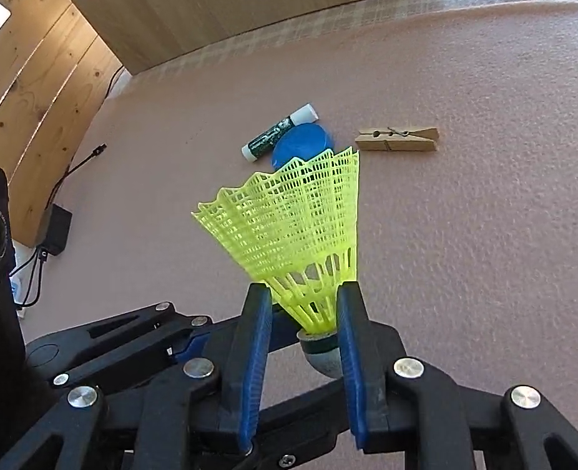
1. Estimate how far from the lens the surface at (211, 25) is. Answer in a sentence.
The surface at (211, 25) has a depth from the camera of 18.0 inches.
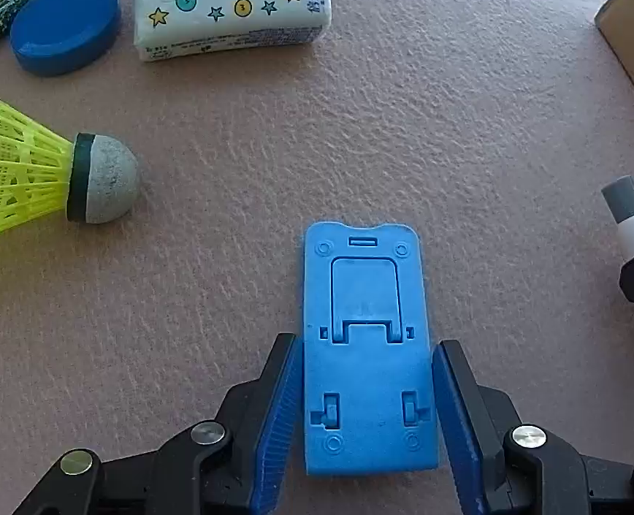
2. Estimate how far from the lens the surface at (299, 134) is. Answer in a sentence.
The surface at (299, 134) has a depth from the camera of 6.2 inches.
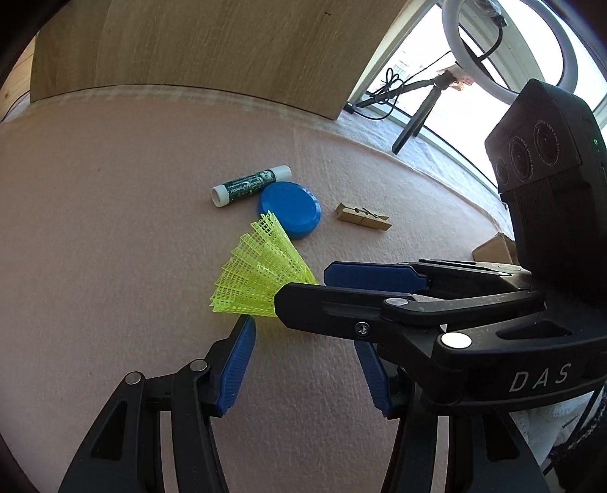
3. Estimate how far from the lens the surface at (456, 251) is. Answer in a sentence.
The surface at (456, 251) has a depth from the camera of 11.3 inches.
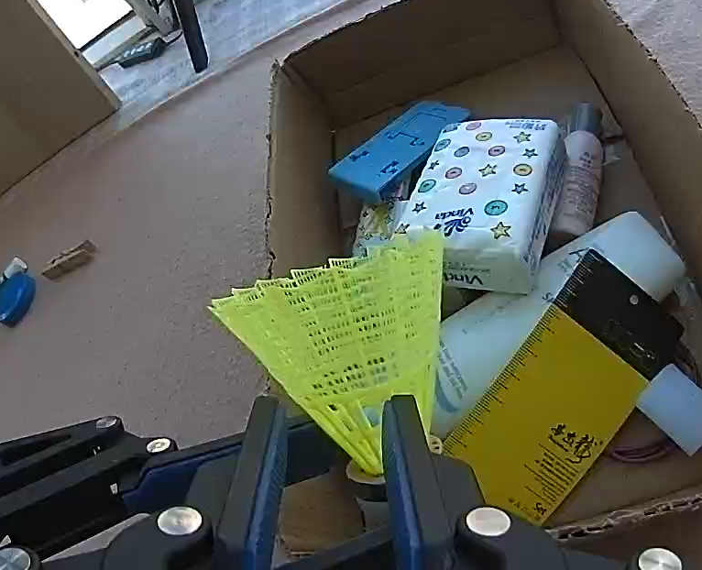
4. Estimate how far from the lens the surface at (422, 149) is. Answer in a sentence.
The surface at (422, 149) has a depth from the camera of 10.8 inches.
